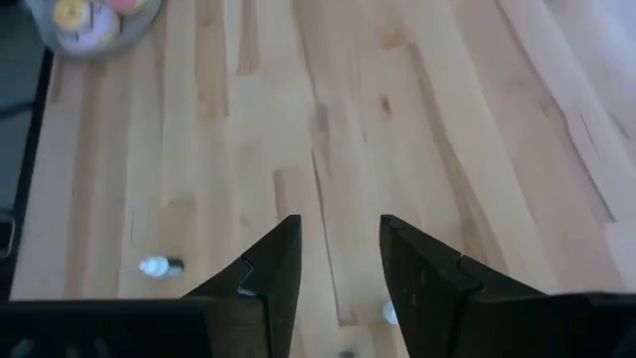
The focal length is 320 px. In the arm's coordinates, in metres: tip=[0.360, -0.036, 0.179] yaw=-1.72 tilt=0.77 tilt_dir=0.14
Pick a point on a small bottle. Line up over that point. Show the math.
Small bottle: pixel (160, 267)
Where the gripper would land: (386, 275)
Gap right in the image ≈ -0.197 m
Gap up in the image ≈ 0.008 m
Image right, in the arm's axes = (cos(yaw), sin(yaw)) = (cos(-1.72), sin(-1.72)) = (-0.149, -0.989)
Image up, in the arm's axes = (-sin(yaw), cos(yaw)) = (0.989, -0.149)
Move = gap right · image right + gap up · image up = -0.197 · (-0.149, -0.989) + 0.008 · (0.989, -0.149) = (0.037, 0.194) m
Goal = tip + move = (0.360, -0.036) + (0.037, 0.194) = (0.397, 0.158) m
Distance to move = √(0.037² + 0.194²) = 0.197 m
Lined up before the move (within 0.02 m)? 0.197 ≥ 0.02, so no
